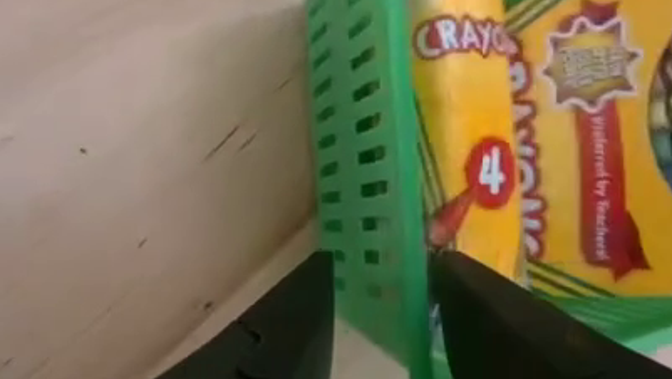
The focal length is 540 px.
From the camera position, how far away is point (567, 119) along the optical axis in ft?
0.48

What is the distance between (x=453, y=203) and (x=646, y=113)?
6.3 centimetres

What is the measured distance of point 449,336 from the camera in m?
0.10

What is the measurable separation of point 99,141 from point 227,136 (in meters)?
0.03

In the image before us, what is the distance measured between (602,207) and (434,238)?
0.188 ft

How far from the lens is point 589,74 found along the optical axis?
143 mm

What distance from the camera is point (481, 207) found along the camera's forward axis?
0.384 ft

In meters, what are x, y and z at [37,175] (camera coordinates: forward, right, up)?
(0.117, -0.064, 0.003)

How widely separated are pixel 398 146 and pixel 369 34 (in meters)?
0.03

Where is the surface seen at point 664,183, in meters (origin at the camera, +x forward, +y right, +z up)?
(0.134, 0.082, 0.002)

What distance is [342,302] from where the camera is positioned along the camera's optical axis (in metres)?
0.13

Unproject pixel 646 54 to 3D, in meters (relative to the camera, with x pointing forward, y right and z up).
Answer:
(0.136, 0.080, 0.035)

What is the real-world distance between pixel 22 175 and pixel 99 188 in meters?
0.02

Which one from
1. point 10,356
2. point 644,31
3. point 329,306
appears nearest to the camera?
point 329,306

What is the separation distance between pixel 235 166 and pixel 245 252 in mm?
22

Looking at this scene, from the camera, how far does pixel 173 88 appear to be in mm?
134

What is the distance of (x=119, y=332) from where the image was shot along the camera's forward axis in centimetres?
12.3

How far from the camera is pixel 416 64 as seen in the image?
0.12 meters

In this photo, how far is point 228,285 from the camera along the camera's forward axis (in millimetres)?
137

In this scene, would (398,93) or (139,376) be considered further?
(139,376)

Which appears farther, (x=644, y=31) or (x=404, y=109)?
(x=644, y=31)

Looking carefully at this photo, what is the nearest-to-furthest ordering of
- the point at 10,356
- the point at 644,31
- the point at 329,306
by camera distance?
the point at 329,306, the point at 10,356, the point at 644,31

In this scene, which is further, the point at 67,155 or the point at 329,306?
the point at 67,155
